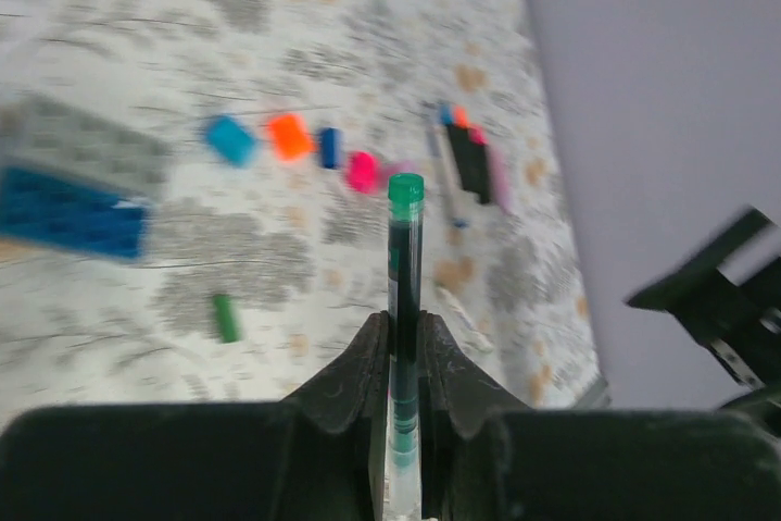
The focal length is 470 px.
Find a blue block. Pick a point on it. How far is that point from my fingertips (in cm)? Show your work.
Where the fingertips would meet: pixel (408, 325), depth ≈ 14.9 cm
Blue block: pixel (52, 212), depth ≈ 22.4 cm
Ahead = object depth - fingertip depth = 22.4 - 14.9 = 7.5 cm
Right of the fingertips ≈ -17.4 cm
Down from the fingertips ≈ -4.5 cm
Total distance = √(ahead² + right² + down²) = √(7.5² + (-17.4)² + (-4.5)²) = 19.5 cm
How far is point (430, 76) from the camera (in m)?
0.53
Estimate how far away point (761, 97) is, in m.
0.62
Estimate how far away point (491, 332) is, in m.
0.55
